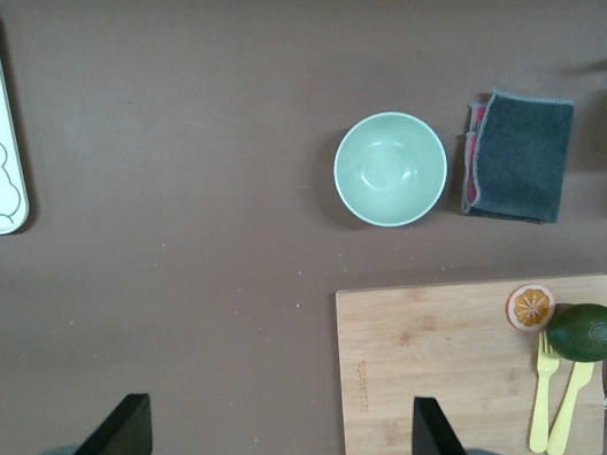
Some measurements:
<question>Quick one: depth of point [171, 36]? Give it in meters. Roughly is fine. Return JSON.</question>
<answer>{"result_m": 0.52}</answer>
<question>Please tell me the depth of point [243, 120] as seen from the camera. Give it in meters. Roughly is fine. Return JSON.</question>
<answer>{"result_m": 0.53}</answer>
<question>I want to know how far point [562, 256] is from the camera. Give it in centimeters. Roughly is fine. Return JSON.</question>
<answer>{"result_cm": 53}</answer>
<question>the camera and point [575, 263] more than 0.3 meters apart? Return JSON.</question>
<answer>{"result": true}</answer>
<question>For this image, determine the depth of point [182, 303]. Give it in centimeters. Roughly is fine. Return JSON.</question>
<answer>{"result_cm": 55}</answer>
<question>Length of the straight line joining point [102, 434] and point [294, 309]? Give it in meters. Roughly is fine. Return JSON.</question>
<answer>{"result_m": 0.43}</answer>
